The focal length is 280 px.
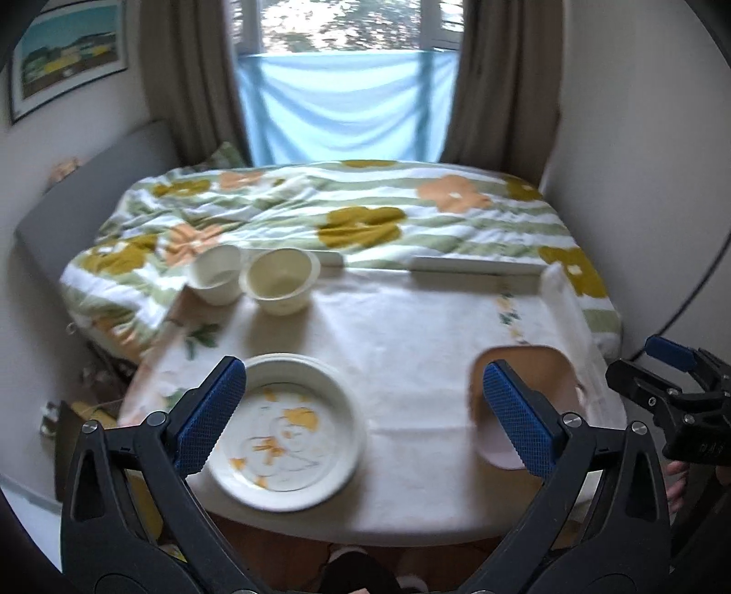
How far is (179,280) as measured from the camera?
71.7 centimetres

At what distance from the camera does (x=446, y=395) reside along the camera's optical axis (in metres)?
0.314

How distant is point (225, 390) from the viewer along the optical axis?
90 mm

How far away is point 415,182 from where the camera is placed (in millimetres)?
1085

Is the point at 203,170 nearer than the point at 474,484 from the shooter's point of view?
No

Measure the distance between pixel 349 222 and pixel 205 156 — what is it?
3.769 feet

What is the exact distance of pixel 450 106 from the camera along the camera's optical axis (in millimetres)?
1121

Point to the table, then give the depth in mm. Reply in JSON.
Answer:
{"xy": [411, 329], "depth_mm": 388}

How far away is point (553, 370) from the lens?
0.279 m

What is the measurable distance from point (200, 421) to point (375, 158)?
5.285ft

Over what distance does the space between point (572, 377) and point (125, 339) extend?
0.939 metres

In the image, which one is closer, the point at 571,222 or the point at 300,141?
the point at 571,222

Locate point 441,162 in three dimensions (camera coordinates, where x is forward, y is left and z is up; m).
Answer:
(1.357, -0.398, 0.619)

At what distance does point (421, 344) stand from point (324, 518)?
253 millimetres

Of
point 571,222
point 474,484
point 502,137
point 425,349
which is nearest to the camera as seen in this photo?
point 474,484

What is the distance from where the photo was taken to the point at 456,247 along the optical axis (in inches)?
32.43

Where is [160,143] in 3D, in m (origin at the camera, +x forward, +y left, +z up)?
(1.110, 1.128, 0.755)

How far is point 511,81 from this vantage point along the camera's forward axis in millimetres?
958
